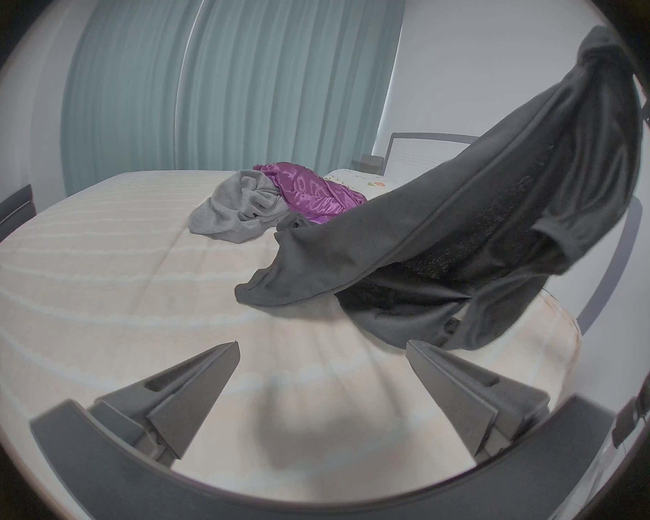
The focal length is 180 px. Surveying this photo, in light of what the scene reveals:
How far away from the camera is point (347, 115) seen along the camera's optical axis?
1.283 metres

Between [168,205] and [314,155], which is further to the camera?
[314,155]

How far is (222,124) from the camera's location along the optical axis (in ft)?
3.534

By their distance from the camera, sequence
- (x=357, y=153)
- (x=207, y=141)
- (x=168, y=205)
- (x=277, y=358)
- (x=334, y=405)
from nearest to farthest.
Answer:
(x=334, y=405)
(x=277, y=358)
(x=168, y=205)
(x=207, y=141)
(x=357, y=153)

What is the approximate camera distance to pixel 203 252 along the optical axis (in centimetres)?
26.8

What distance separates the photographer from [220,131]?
1104 mm

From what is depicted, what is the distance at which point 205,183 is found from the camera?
0.662 metres

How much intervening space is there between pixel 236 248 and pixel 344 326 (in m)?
0.220

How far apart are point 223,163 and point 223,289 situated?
1.487 metres

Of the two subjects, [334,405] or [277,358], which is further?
[277,358]

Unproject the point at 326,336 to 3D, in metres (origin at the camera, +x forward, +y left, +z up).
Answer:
(0.191, -0.001, -0.084)

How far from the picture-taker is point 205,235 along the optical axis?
0.309 meters

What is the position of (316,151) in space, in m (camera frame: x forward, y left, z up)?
(1.391, 0.068, 0.915)

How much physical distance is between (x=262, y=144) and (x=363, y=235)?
1522 mm

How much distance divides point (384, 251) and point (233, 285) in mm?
196

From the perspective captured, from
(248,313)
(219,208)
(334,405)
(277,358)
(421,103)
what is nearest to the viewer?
(334,405)

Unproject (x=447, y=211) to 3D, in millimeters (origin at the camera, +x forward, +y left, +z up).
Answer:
(98, -76, 30)

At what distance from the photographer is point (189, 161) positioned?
115.0cm

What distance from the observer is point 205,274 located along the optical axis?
0.749 feet

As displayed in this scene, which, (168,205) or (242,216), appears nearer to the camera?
(242,216)

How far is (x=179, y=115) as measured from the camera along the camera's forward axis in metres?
0.921

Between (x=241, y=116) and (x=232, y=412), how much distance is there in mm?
1660

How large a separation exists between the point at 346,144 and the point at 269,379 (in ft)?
5.699
